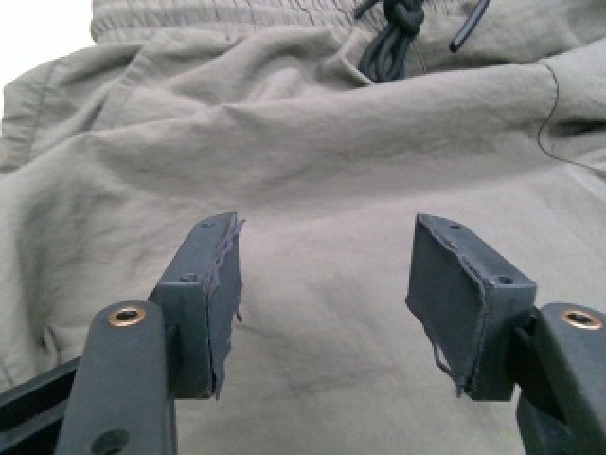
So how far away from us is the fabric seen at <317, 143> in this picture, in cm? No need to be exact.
About 19 cm.
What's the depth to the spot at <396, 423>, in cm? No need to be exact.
About 15 cm.
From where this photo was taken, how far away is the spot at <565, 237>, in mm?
About 200 mm.
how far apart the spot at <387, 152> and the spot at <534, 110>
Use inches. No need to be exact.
About 4 in.
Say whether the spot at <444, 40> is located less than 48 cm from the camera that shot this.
Yes.
